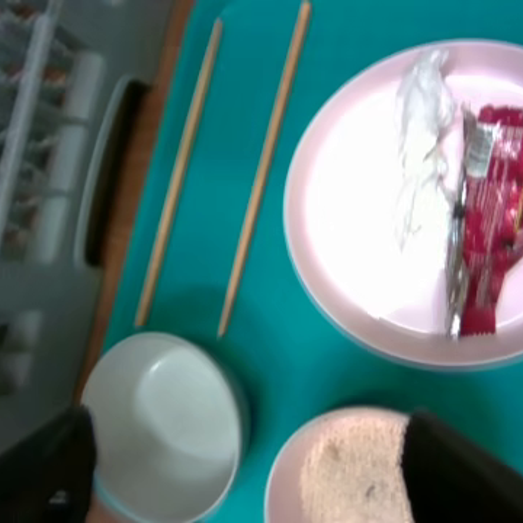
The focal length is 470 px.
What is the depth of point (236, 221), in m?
0.343
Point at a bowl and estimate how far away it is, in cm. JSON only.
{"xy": [375, 288], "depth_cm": 29.5}
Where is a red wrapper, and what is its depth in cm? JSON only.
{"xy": [520, 164], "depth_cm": 25.3}
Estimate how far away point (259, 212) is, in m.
0.336
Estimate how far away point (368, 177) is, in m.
0.302
